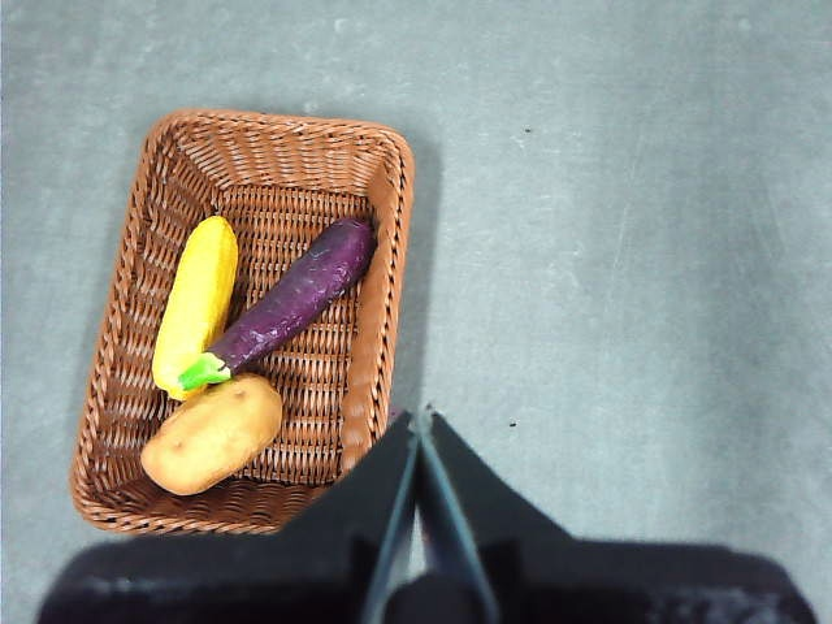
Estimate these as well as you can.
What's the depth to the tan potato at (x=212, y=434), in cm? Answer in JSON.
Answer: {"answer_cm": 36.2}
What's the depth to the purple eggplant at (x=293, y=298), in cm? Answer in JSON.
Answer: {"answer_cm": 39.5}
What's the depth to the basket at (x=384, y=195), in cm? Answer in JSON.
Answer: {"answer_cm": 42.9}
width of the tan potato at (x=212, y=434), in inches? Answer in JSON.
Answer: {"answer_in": 2.2}
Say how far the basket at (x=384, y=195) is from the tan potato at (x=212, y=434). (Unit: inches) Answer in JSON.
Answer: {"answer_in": 7.9}
